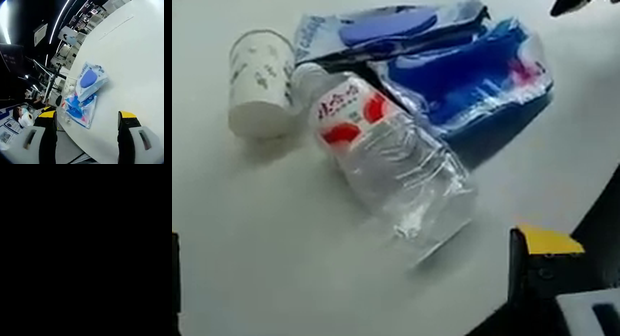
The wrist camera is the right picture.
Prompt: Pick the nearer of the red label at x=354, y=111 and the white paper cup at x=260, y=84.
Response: red label

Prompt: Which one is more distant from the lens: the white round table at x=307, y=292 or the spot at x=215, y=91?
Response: spot at x=215, y=91

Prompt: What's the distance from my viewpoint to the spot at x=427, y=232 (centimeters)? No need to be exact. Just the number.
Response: 17

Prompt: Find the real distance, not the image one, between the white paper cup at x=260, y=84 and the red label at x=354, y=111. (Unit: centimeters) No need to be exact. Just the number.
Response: 9

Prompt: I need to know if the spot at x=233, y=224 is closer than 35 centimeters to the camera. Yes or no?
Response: Yes.

